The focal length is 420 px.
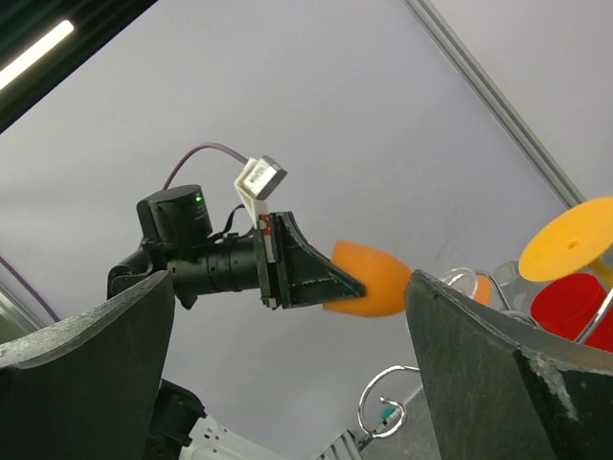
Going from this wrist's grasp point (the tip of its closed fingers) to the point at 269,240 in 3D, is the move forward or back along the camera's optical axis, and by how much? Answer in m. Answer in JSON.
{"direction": "forward", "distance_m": 0.265}

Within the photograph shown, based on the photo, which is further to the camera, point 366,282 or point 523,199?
point 523,199

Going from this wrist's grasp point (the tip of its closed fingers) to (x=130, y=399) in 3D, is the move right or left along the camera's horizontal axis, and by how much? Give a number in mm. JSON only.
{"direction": "left", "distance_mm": 40}

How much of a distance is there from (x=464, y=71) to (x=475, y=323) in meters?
0.93

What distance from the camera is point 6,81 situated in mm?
2378

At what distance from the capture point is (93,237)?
2.617 feet

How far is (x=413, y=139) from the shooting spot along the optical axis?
896 millimetres

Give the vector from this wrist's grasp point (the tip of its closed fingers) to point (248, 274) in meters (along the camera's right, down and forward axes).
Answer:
(-0.054, 0.029, 0.278)

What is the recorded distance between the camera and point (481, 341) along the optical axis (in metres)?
0.09

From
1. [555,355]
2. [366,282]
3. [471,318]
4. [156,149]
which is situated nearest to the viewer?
[555,355]

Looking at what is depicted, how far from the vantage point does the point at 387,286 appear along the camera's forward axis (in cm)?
43.6

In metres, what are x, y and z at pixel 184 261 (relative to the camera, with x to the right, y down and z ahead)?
(-0.131, 0.033, 0.438)

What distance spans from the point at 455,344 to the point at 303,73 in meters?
0.83

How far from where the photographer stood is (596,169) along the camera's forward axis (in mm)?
843

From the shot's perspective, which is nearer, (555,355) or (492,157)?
(555,355)

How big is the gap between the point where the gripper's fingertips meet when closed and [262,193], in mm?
287

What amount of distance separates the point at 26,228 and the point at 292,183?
1.728 ft

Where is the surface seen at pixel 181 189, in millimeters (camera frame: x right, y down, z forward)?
(-130, -42, 426)

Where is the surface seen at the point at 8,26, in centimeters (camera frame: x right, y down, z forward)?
(-157.5, -107.5, 211.9)

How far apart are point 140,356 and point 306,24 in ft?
2.85

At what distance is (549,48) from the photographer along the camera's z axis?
73.1 cm

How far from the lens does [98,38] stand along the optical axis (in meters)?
2.81

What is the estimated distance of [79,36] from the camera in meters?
2.63

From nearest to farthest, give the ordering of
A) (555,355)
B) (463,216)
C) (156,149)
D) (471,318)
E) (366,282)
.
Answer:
1. (555,355)
2. (471,318)
3. (366,282)
4. (156,149)
5. (463,216)

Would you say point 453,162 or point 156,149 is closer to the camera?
point 156,149

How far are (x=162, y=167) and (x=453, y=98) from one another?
633 mm

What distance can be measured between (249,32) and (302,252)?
1.952 feet
